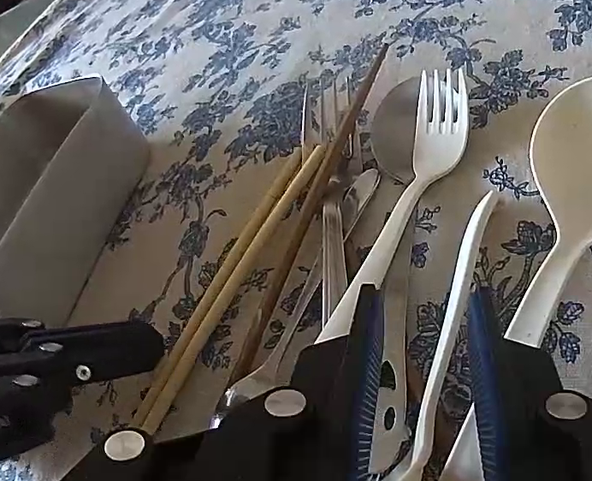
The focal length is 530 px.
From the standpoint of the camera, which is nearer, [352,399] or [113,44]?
[352,399]

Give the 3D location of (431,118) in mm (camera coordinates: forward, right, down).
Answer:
(218, 58, -53)

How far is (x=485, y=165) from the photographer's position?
0.202m

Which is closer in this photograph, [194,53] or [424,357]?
[424,357]

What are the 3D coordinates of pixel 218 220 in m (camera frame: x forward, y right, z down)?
(0.247, -0.037, -0.009)

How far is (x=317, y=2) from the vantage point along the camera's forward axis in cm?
34.2

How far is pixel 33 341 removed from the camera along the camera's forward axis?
163 mm

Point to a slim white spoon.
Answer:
(458, 291)

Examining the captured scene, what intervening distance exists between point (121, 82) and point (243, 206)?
0.219m

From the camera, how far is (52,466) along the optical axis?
205 millimetres

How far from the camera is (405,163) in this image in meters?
0.216

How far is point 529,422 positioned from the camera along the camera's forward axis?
7.5cm

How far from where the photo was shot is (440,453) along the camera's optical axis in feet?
0.481

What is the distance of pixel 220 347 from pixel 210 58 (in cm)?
22.6

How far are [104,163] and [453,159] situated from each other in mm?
182

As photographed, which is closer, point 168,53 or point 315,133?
point 315,133

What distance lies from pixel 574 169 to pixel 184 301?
0.167m

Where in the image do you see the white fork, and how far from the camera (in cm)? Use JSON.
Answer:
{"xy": [403, 197], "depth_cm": 20.1}

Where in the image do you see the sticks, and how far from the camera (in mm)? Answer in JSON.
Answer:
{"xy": [249, 257], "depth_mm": 221}

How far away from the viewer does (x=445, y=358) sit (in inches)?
6.17
